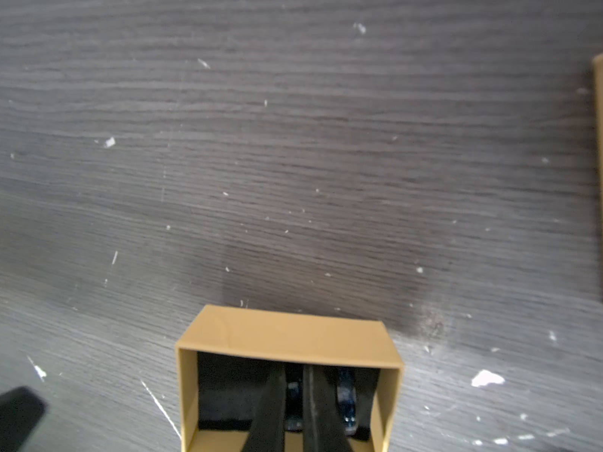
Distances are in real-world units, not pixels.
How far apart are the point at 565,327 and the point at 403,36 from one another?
0.358 feet

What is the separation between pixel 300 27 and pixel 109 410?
0.241 metres

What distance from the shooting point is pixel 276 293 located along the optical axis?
0.384 ft

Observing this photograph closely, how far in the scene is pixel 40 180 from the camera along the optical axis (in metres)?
0.140

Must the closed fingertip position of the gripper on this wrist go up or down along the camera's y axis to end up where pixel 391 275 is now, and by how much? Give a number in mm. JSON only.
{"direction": "up", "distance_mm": 33}

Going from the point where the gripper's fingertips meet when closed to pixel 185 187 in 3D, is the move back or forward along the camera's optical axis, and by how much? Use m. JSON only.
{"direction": "forward", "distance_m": 0.022}

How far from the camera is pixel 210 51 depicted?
0.330 ft

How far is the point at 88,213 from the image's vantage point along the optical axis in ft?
0.447

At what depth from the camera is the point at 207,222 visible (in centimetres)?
11.8

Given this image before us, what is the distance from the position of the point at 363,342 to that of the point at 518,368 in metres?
0.060

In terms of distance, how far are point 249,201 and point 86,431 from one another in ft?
0.718

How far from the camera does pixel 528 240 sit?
8.6 centimetres

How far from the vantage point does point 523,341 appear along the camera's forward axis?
3.68 inches

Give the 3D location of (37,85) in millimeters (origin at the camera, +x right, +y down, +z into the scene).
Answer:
(-133, -66, 127)

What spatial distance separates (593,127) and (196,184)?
14.1 centimetres

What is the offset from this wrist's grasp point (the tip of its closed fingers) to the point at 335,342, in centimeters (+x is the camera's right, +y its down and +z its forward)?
(1.3, -1.0, 0.0)

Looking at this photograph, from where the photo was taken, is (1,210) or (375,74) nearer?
(375,74)

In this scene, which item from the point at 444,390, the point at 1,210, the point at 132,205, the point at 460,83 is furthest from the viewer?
the point at 1,210

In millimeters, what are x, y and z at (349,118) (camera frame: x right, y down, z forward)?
(17, -37, 93)

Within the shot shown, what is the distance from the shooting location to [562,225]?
0.272 ft

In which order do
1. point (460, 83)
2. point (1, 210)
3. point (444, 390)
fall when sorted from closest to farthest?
point (460, 83) → point (444, 390) → point (1, 210)

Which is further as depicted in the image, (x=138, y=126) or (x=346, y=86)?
(x=138, y=126)

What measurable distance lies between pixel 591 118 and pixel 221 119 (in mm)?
124

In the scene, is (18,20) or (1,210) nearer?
(18,20)

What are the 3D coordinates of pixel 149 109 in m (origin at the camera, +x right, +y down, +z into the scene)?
(-0.068, -0.049, 0.113)

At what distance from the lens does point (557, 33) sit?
0.073 m

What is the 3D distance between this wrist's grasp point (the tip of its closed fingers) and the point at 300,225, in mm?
53
